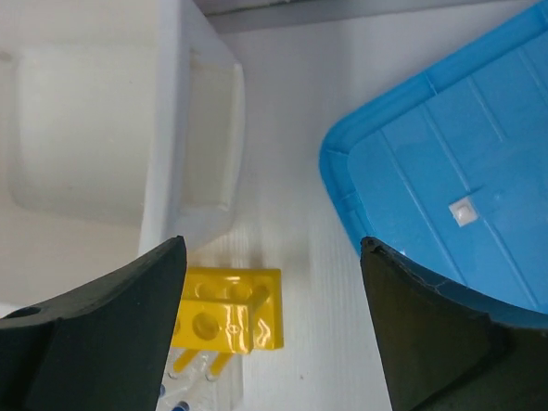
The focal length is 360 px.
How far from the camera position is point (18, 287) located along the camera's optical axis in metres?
0.430

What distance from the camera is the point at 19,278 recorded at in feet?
1.406

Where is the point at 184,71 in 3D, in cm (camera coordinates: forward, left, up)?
(17.6, 4.4, 6.5)

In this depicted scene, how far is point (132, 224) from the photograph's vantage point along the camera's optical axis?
388 millimetres

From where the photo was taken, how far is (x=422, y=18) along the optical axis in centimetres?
31.1

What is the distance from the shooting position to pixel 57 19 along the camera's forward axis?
0.328m

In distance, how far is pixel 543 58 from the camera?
283 millimetres

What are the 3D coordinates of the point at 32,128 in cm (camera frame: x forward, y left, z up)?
(40.9, 27.4, 8.7)

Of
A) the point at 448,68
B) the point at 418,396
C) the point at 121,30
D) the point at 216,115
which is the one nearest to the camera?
the point at 418,396

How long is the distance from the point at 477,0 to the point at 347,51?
0.380ft

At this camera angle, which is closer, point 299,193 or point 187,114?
point 187,114

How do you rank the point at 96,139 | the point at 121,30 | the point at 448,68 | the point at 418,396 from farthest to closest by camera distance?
the point at 96,139 → the point at 121,30 → the point at 448,68 → the point at 418,396

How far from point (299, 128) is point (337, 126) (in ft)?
0.133

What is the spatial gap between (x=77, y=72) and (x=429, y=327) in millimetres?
432

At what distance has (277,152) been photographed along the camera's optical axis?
0.347 metres

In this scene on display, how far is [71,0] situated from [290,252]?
0.288 metres

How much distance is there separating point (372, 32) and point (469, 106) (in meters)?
0.107

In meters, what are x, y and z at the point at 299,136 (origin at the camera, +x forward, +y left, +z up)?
(0.341, -0.024, 0.065)

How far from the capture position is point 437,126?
12.00 inches

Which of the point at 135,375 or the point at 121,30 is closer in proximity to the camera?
the point at 135,375

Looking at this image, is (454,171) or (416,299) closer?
(416,299)

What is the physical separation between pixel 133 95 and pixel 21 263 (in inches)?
9.52

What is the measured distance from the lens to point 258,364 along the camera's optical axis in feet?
1.205
